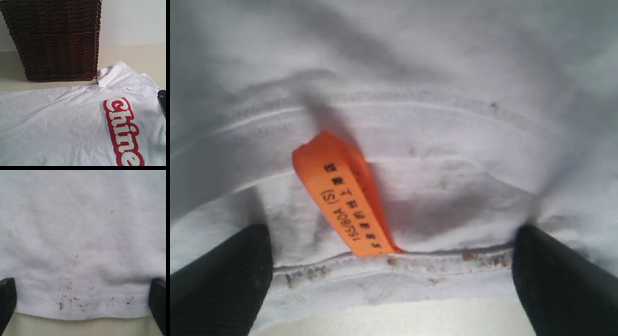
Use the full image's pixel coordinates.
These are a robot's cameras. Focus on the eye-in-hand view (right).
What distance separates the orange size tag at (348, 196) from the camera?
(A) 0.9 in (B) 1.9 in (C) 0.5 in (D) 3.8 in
D
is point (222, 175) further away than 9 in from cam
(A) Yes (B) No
B
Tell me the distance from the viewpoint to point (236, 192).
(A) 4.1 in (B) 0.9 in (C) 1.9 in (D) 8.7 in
A
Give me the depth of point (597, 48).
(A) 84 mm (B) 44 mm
A
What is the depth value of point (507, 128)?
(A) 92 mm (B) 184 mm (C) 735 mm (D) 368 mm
A
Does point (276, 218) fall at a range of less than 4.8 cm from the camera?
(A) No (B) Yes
A
